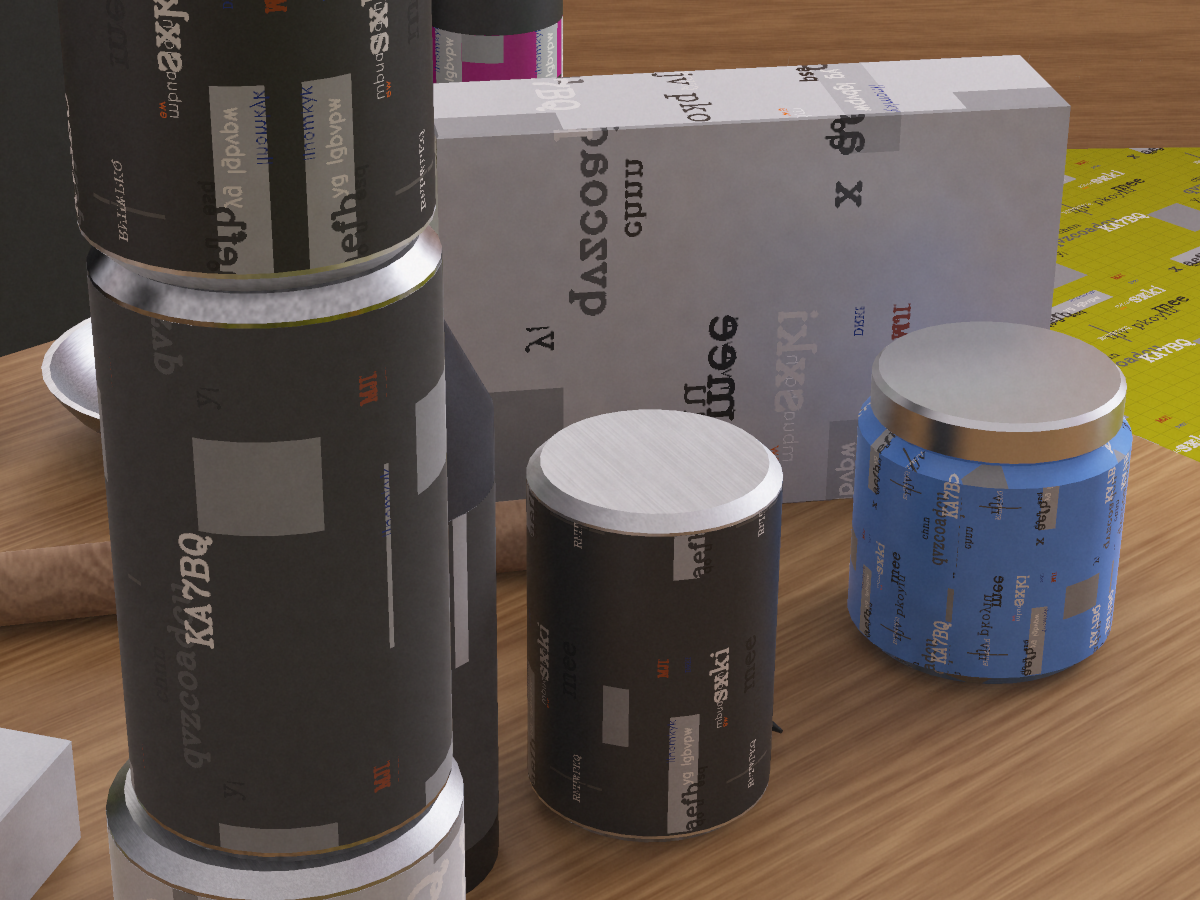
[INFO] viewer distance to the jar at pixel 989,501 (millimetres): 814
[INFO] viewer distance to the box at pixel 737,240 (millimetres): 909
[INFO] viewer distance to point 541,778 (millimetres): 778
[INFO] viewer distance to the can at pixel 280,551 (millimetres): 480
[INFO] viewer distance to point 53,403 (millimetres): 1032
